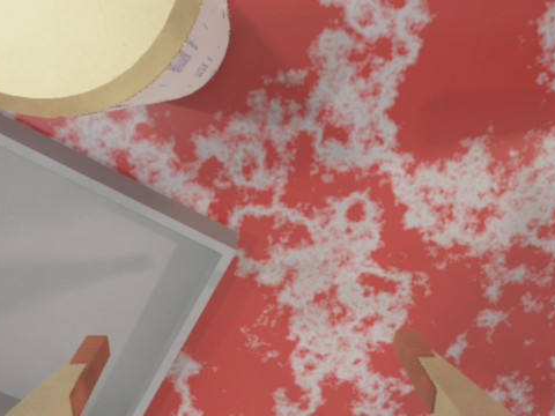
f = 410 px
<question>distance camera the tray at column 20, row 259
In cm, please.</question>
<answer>about 20.8 centimeters</answer>
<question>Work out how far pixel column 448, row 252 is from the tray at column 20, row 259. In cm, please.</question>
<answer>about 22.9 centimeters</answer>
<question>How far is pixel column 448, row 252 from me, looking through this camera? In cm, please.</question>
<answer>about 23.0 centimeters</answer>
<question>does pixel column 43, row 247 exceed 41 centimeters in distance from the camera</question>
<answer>no</answer>
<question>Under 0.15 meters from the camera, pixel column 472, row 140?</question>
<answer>no</answer>
